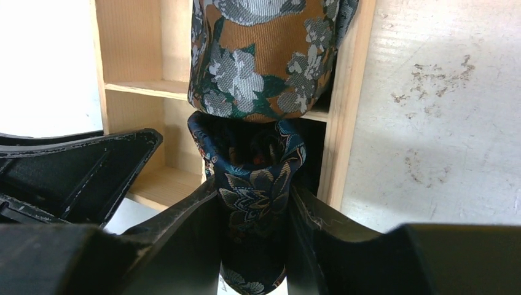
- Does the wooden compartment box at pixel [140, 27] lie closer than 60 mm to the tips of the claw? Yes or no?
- No.
